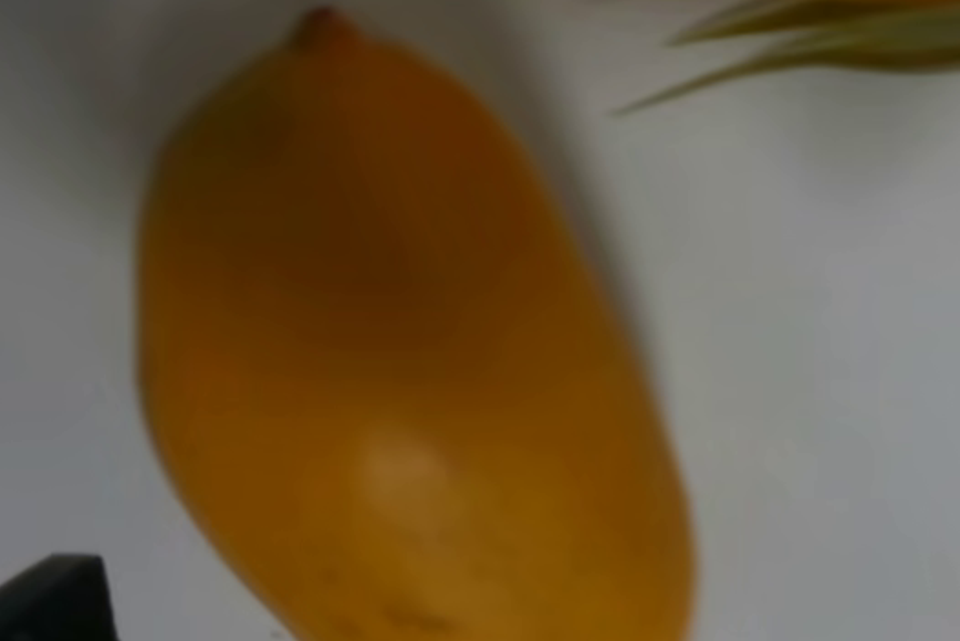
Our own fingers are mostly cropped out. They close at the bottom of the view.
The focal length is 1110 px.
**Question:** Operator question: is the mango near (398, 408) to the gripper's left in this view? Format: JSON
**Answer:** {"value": true}

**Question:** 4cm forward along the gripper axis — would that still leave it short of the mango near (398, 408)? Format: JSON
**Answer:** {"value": false}

